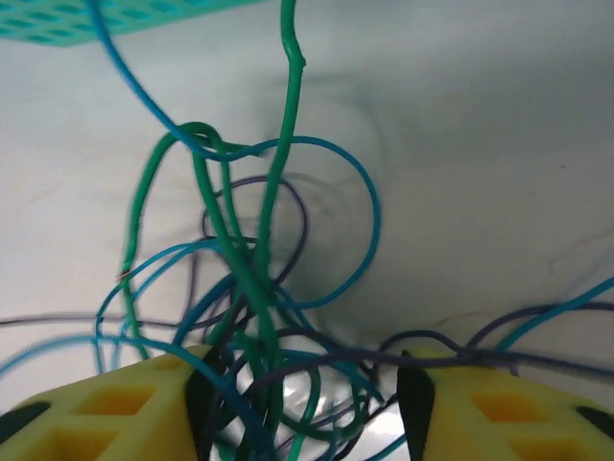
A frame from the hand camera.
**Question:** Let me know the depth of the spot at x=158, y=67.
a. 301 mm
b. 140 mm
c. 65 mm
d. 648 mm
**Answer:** b

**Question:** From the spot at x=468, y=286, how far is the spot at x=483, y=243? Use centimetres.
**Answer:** 1.2 cm.

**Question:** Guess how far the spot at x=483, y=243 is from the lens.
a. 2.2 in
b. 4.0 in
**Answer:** b

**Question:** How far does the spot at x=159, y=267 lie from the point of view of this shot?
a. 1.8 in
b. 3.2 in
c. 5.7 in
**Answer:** c

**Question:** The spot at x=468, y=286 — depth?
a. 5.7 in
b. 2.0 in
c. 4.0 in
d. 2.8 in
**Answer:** c

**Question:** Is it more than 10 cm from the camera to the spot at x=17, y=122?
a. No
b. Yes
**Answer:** b

